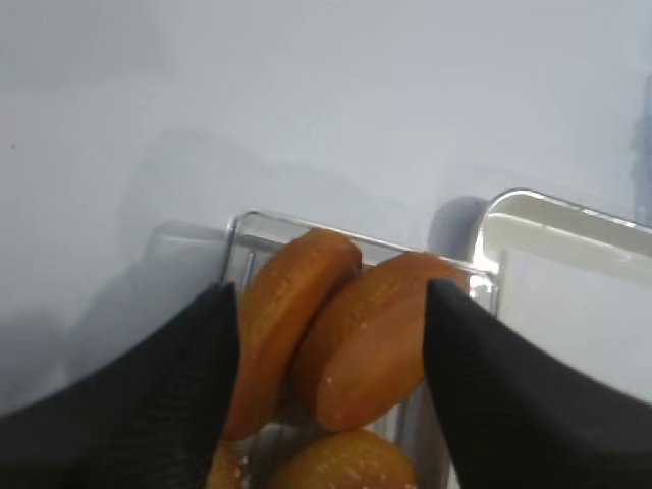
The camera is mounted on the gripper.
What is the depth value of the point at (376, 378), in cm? The depth is 22.5 cm.
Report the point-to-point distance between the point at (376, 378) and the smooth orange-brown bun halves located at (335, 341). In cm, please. About 4.2 cm apart.
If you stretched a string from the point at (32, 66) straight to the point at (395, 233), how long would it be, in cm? Looks like 21.0 cm.
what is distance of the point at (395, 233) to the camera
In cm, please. Roughly 29.1 cm.
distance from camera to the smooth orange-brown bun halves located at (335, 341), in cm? Estimated at 19.5 cm.
